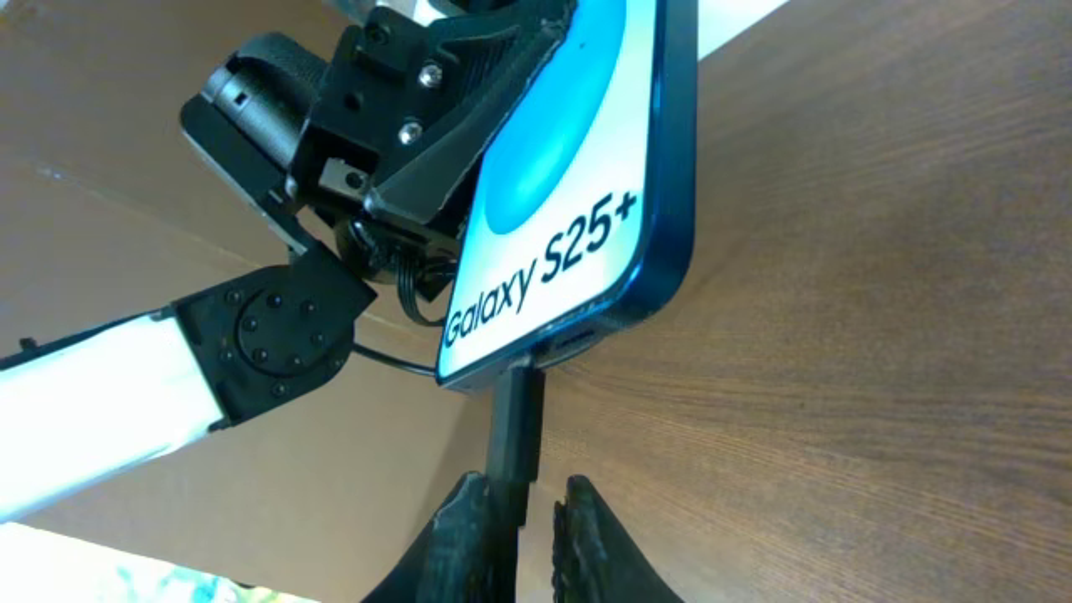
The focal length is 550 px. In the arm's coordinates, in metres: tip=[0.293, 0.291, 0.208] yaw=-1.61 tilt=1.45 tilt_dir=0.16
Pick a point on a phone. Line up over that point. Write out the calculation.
Phone: at (582, 218)
Spot straight below the gripper: (530, 499)
Error right in the image ≈ 0.041 m
Error up in the image ≈ 0.021 m
Image right, in the arm's axes = (cos(yaw), sin(yaw)) = (cos(-1.61), sin(-1.61)) = (-0.039, -0.999)
Image up, in the arm's axes = (-sin(yaw), cos(yaw)) = (0.999, -0.039)
Move = error right × image right + error up × image up = 0.041 × (-0.039, -0.999) + 0.021 × (0.999, -0.039) = (0.019, -0.042) m
New position = tip + move = (0.293, 0.291) + (0.019, -0.042) = (0.312, 0.249) m
Distance to move = √(0.019² + (-0.042)²) = 0.046 m
Lined up before moving (within 0.02 m)? 0.046 ≥ 0.02, so no
